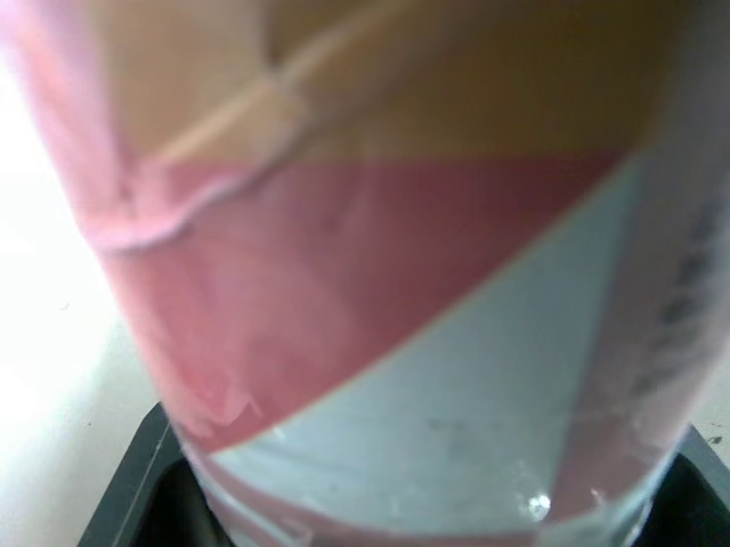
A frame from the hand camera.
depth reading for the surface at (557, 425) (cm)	9.4
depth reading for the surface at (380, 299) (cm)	11.3
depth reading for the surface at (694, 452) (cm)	6.5
